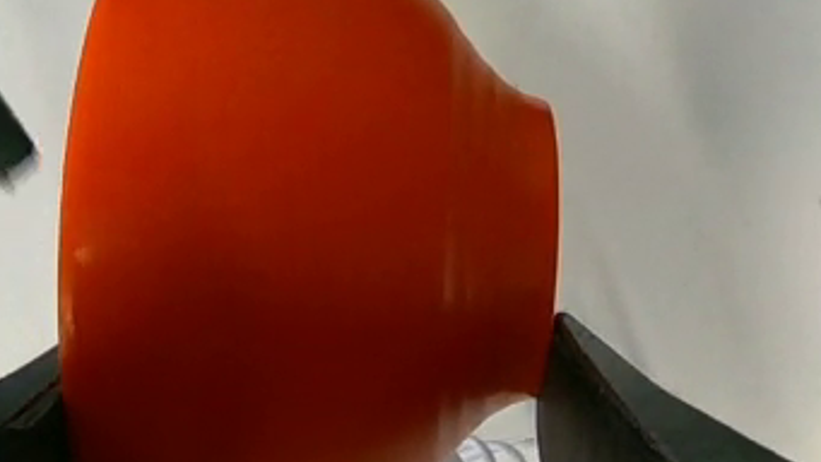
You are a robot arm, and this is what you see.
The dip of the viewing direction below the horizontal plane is 55°.
